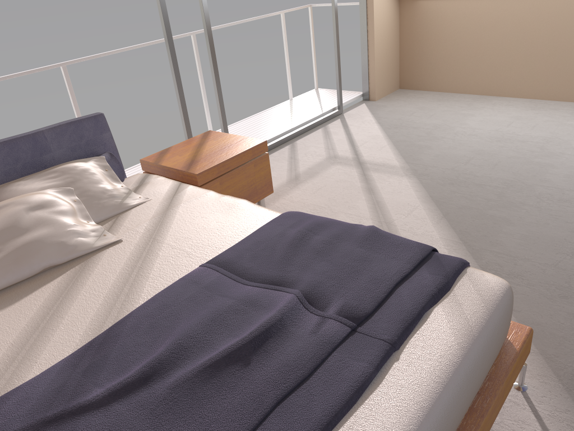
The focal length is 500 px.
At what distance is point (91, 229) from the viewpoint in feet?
7.52

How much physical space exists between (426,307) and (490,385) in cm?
35

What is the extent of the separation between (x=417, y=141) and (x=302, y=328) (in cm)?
339

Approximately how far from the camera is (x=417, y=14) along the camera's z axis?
5.71 metres

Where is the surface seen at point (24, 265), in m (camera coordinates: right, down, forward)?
(-1.06, 0.20, 2.01)

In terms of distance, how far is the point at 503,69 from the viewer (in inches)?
212

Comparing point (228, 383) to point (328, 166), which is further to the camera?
point (328, 166)

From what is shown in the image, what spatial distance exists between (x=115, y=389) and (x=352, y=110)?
15.5 ft

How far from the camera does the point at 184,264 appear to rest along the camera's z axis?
2022 mm

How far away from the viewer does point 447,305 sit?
5.36 ft

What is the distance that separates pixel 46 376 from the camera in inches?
59.7

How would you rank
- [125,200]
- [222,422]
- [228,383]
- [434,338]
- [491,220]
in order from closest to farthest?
[222,422] → [228,383] → [434,338] → [125,200] → [491,220]

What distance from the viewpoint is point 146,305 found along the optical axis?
1.79m

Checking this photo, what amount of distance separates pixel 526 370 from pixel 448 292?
1.93ft

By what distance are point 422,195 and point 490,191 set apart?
47cm

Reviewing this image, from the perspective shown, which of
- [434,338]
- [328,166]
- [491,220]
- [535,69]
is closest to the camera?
[434,338]

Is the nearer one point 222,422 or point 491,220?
point 222,422

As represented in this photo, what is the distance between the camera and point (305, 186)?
3.96 meters

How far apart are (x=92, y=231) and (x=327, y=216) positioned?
1660mm

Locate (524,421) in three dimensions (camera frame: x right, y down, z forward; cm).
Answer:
(89, 77, 186)

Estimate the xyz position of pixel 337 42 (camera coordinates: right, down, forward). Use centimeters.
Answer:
(52, -181, 520)

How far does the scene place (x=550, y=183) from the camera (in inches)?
140

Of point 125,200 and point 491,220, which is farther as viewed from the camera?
point 491,220
